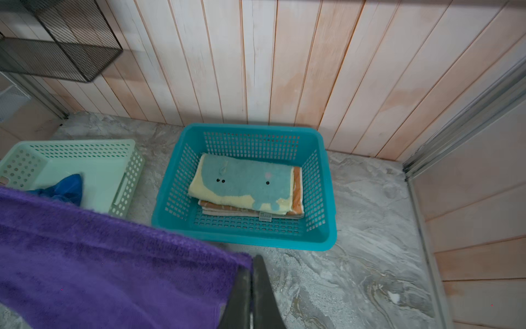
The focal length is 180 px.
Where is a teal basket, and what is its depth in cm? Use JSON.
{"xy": [247, 230], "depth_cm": 43.9}
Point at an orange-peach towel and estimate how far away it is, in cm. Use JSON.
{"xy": [297, 196], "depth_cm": 44.3}
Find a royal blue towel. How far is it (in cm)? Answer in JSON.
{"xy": [65, 186], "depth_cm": 49.5}
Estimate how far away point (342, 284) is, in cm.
37.9
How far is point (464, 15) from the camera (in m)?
0.279
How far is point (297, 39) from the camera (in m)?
0.354
